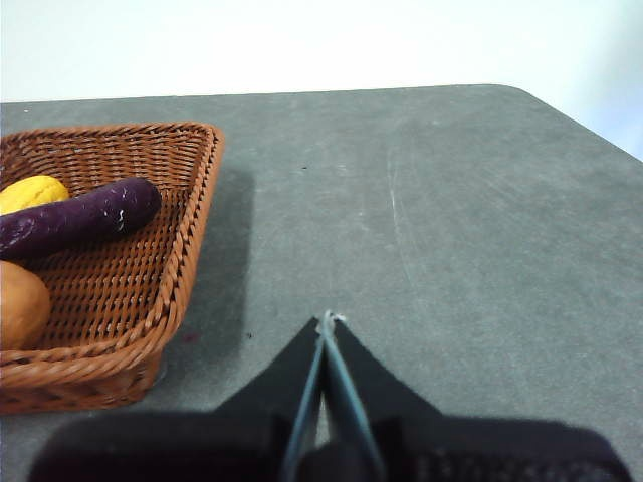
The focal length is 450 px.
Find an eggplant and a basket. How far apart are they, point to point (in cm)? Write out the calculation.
Eggplant: pixel (111, 211), depth ≈ 31.5 cm
Basket: pixel (119, 291), depth ≈ 30.5 cm
Offset across the image ≈ 5.6 cm
Depth offset = 31.5 − 30.5 = 1.0 cm
Total distance = √(offset across the image² + depth offset²) = √(5.6² + 1.0²) = 5.7 cm
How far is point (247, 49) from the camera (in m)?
0.651
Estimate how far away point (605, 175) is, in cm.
46.5
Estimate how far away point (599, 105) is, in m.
0.766
